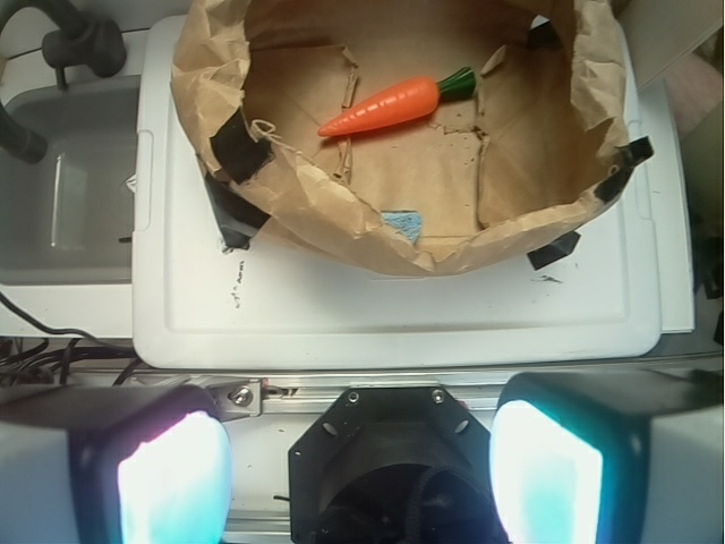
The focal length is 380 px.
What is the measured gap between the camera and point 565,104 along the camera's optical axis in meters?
0.271

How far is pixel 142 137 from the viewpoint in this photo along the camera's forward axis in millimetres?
293

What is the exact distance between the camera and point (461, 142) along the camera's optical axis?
0.287 metres

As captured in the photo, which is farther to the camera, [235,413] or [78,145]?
[78,145]

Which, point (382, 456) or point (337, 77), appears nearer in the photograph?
point (382, 456)

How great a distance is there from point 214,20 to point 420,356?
0.806 ft

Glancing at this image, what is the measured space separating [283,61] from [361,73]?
6.2 centimetres

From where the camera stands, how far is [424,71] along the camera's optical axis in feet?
0.942

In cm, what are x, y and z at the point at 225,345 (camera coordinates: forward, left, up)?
(28.0, 8.9, -5.1)

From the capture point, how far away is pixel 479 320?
0.278 metres

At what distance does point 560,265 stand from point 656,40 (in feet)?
0.622

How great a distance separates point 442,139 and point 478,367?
176 millimetres

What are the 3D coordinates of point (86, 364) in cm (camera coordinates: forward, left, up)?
(28.8, 20.7, -7.0)

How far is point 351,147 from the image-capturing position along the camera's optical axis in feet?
0.939

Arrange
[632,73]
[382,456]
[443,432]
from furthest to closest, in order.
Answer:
[632,73] > [443,432] > [382,456]

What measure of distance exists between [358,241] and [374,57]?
0.201 metres

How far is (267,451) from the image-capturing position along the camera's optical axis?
278mm

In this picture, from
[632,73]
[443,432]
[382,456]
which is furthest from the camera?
[632,73]

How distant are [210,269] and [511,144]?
0.827 feet

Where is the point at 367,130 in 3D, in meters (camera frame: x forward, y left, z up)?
(0.287, -0.018, 0.113)

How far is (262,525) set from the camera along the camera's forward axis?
0.273 meters

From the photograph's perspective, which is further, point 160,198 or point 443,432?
point 160,198

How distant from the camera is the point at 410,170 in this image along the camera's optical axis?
0.939 ft
